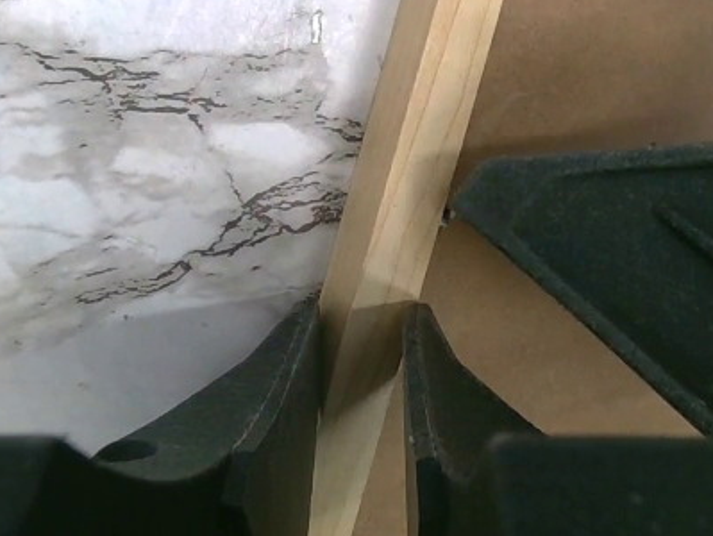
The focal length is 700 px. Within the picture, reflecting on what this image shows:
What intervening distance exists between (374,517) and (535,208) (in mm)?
90

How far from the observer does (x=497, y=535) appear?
33 millimetres

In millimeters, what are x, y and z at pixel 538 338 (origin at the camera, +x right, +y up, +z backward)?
(46, -18, -176)

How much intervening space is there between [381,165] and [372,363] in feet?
0.135

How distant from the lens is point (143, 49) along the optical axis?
12.2cm

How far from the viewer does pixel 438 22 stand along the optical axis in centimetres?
13.0

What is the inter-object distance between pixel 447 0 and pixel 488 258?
0.193 feet

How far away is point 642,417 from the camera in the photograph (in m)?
0.203

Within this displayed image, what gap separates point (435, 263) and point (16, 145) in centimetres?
8.5

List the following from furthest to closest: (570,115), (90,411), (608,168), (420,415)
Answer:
(570,115), (90,411), (608,168), (420,415)

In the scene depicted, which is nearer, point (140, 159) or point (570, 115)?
point (140, 159)

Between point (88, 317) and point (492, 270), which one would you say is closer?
point (88, 317)

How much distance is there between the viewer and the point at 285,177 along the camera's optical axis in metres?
0.139

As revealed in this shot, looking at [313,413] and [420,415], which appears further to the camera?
[313,413]

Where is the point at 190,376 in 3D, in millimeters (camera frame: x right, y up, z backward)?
(-33, -21, -142)

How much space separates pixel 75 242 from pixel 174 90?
0.105 feet

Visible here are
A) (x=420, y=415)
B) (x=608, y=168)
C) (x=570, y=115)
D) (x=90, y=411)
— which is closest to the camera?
(x=420, y=415)

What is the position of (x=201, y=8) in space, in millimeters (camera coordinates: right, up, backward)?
(-28, 46, -124)

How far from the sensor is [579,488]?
3.3 cm

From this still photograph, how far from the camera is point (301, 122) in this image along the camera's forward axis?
5.41 inches

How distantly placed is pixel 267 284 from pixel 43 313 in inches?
1.62

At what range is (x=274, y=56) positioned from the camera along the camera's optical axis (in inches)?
5.18

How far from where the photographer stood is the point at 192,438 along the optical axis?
3.15 inches
